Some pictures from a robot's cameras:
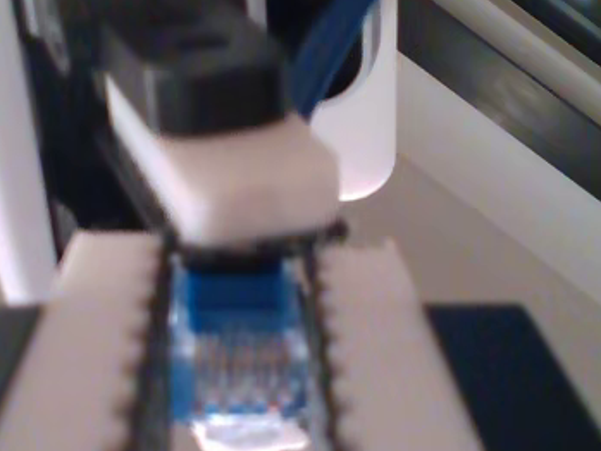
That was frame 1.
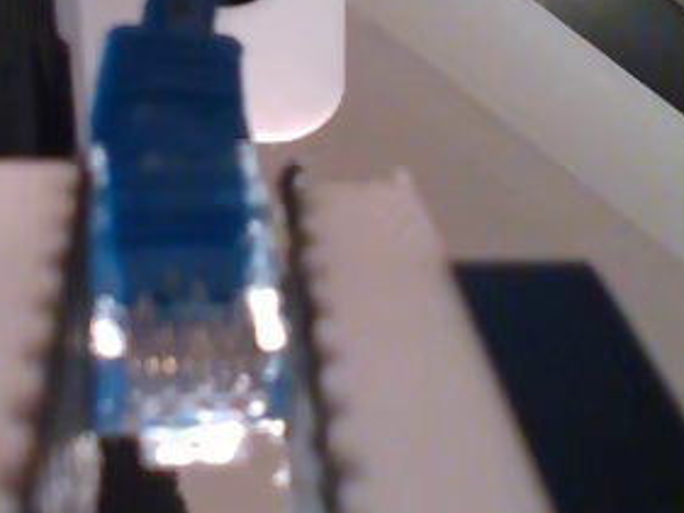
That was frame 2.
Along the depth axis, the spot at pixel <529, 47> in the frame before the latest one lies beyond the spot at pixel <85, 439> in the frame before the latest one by 208 cm.
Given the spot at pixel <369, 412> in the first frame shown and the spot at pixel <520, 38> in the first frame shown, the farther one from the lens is the spot at pixel <520, 38> in the first frame shown.
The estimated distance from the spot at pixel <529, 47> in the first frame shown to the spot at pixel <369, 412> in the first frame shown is 216 cm.
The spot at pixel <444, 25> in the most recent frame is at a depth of 204 cm.
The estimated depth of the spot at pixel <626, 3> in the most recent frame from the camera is 208 cm.
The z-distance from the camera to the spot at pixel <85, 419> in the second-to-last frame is 8 cm.
